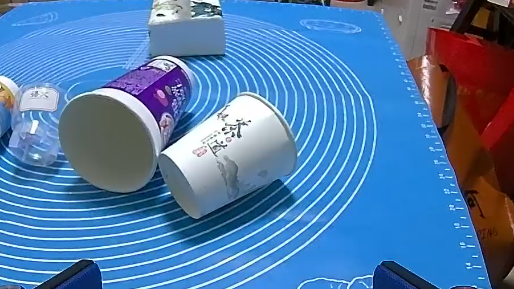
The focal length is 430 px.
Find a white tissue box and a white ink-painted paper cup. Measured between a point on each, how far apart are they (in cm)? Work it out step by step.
White tissue box: at (195, 32), depth ≈ 47.5 cm
White ink-painted paper cup: at (243, 147), depth ≈ 27.3 cm
Gap in the image plane ≈ 15.4 cm
Depth gap = 47.5 - 27.3 = 20.2 cm
Total distance = sqrt(gap in the image plane^2 + depth gap^2) = sqrt(15.4^2 + 20.2^2) = 25.4 cm
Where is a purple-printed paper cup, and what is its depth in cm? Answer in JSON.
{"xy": [113, 129], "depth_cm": 28.2}
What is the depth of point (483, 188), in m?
0.685
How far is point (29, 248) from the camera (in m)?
0.265
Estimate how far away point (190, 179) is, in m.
0.260
